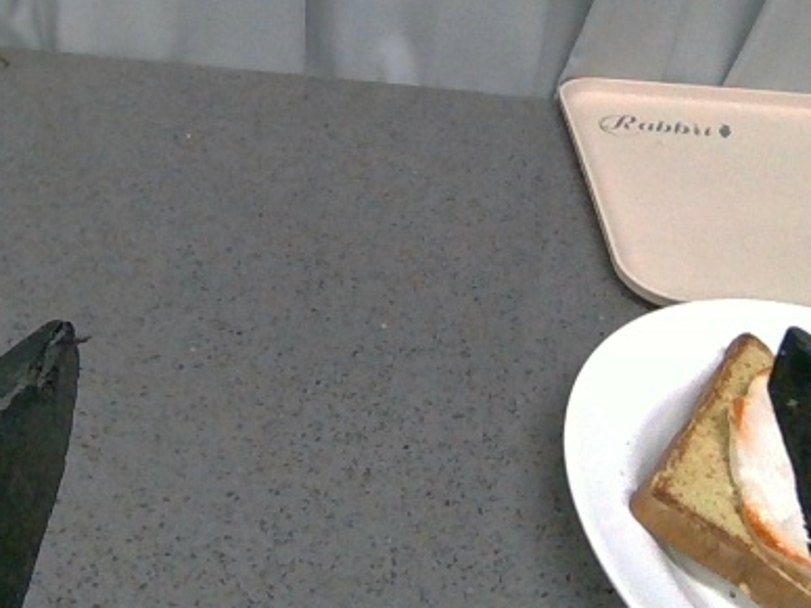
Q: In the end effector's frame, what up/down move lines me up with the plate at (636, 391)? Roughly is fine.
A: Move the gripper 8 in down.
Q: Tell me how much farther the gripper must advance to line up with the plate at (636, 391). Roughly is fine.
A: Something like 8 in.
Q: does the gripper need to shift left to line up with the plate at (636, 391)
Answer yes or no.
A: No.
